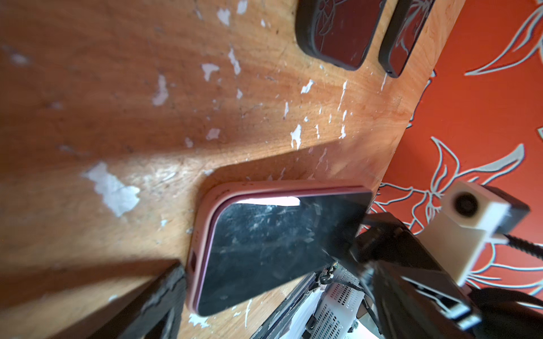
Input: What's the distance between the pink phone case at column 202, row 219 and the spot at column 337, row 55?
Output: 107 millimeters
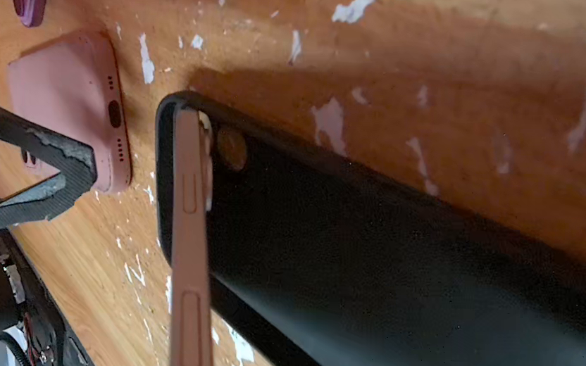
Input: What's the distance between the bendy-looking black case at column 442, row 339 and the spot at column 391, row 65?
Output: 61 millimeters
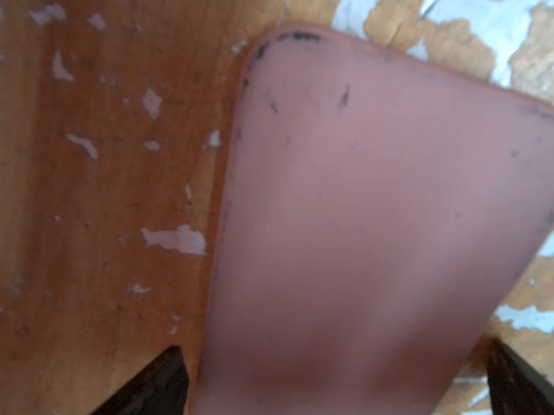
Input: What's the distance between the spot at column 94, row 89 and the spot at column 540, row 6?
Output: 103 millimeters
